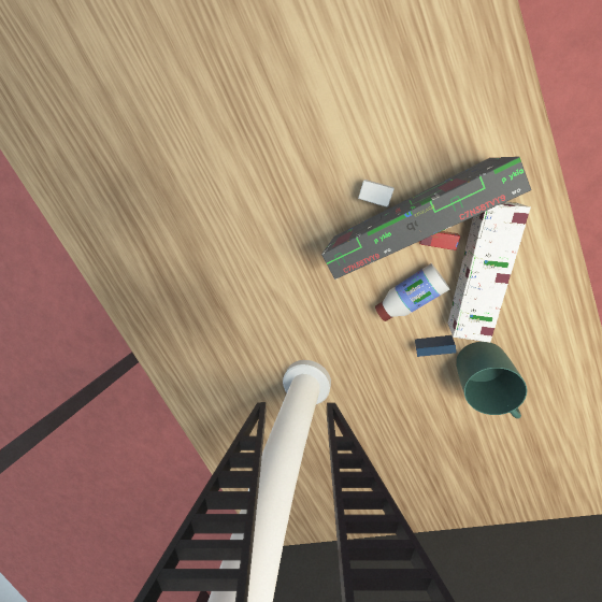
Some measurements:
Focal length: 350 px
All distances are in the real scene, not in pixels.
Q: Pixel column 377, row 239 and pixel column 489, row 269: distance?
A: approximately 173 mm
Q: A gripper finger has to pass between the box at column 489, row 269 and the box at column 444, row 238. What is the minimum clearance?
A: approximately 15 mm
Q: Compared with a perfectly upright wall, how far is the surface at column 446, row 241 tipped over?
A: approximately 90 degrees
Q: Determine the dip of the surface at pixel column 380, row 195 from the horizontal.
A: approximately 0 degrees
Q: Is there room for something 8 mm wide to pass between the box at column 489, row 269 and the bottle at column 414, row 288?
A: yep
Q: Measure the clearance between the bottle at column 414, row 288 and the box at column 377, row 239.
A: approximately 60 mm
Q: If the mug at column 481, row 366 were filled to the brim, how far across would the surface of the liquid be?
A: approximately 79 mm
